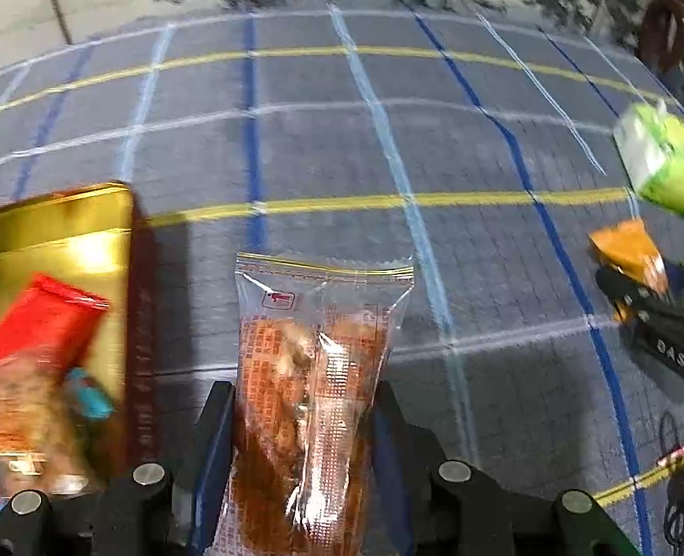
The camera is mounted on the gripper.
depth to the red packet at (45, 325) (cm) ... 19.7
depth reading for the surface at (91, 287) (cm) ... 23.3
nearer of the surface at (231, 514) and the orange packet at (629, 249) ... surface at (231, 514)
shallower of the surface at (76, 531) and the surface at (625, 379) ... surface at (76, 531)
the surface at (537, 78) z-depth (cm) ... 41.1
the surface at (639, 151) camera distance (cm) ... 31.4
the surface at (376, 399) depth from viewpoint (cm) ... 10.7
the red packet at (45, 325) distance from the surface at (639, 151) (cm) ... 49.2
